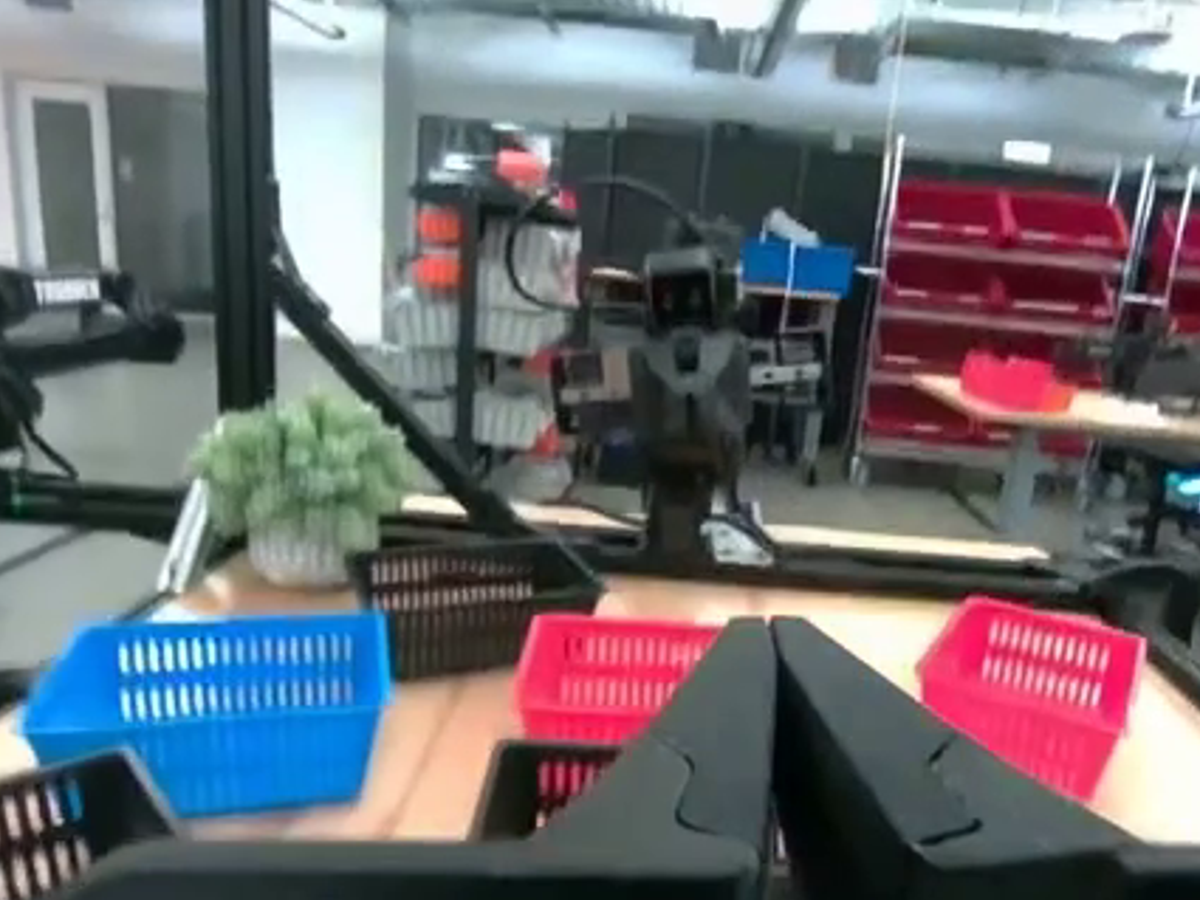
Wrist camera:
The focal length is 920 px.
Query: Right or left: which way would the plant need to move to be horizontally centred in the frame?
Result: right
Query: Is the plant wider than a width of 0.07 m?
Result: Yes
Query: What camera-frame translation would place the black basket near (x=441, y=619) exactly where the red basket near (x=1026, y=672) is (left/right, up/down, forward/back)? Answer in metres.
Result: right 0.371; down 0.043; forward 0.055
